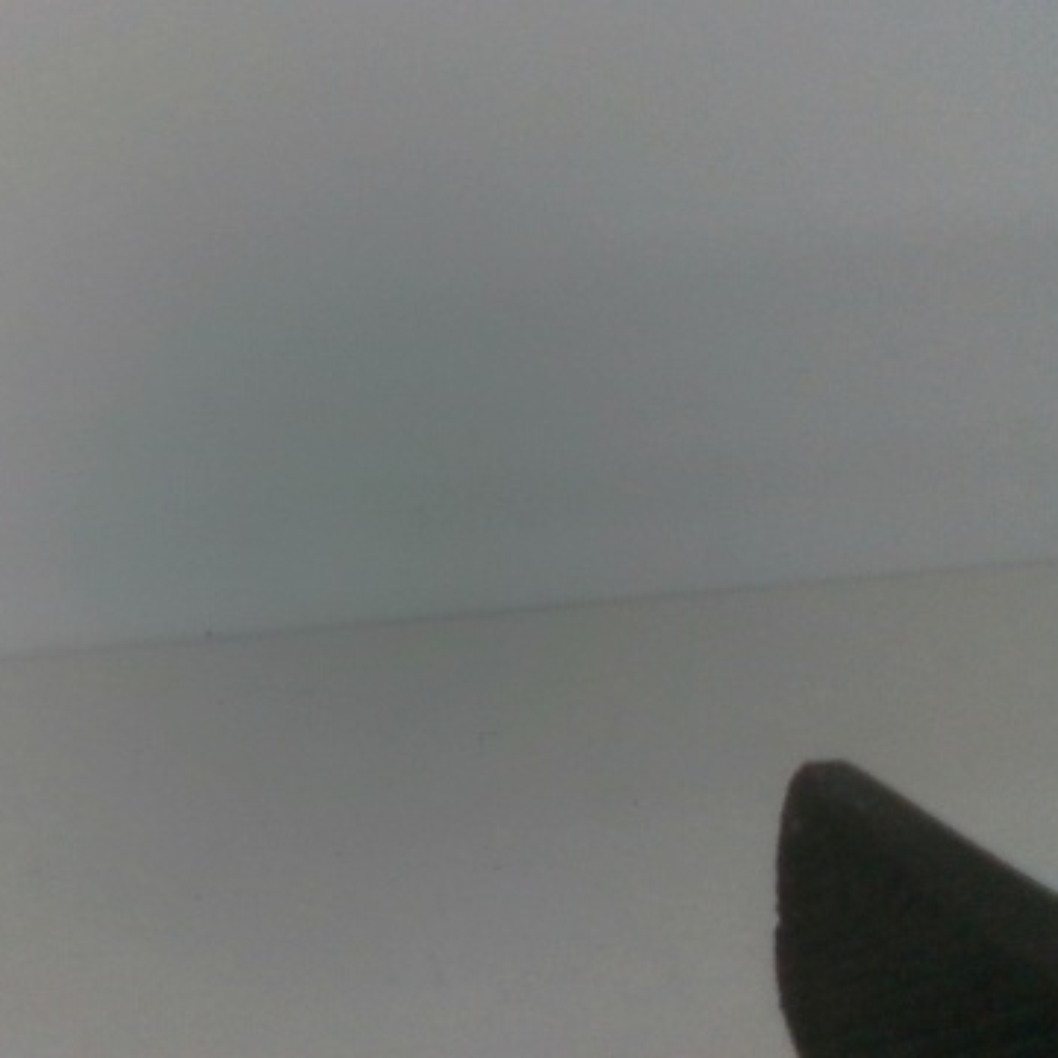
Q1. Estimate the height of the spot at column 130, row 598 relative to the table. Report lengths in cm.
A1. 2.4

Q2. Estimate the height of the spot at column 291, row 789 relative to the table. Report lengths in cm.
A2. 0.0

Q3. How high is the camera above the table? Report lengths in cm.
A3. 28.5

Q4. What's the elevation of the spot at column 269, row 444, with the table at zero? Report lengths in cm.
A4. 9.8

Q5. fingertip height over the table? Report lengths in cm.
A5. 21.4

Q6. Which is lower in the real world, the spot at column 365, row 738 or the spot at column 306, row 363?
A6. spot at column 365, row 738

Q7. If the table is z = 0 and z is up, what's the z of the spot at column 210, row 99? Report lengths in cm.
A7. 25.5

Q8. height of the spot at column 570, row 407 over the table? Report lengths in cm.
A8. 10.1

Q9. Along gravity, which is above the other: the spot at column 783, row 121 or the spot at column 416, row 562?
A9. spot at column 783, row 121

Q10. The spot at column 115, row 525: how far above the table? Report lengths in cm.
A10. 6.4

